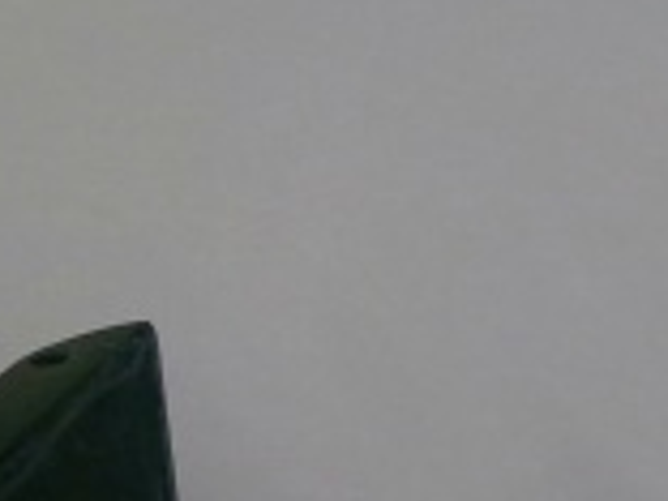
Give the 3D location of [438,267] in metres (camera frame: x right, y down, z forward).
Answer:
(0.024, 0.004, 0.205)

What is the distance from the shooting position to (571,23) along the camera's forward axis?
0.302m

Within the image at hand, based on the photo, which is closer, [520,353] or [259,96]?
[520,353]

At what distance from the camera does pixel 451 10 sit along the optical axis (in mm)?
287

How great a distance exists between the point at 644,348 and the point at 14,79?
0.149 meters

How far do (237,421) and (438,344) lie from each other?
45 millimetres

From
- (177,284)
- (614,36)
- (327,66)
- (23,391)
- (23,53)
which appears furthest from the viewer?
(614,36)

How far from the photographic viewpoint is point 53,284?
0.179 meters

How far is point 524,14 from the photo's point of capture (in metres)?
0.297

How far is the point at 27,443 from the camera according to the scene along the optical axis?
73 millimetres

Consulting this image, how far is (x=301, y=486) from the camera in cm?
16.0

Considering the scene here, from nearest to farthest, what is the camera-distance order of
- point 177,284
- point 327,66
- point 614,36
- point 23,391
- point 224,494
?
point 23,391
point 224,494
point 177,284
point 327,66
point 614,36

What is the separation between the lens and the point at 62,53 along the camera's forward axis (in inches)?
8.91

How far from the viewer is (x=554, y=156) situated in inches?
9.69

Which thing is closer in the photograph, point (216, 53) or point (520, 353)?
point (520, 353)

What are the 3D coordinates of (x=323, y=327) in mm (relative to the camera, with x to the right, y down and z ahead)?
(-1, 15, 186)

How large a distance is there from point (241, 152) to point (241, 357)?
2.28 inches

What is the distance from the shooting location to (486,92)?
26.0 centimetres

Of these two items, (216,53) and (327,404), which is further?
(216,53)

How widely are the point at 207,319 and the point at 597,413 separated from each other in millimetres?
80

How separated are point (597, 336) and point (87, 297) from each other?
105 mm

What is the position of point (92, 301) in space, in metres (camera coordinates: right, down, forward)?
(-0.042, 0.009, 0.178)
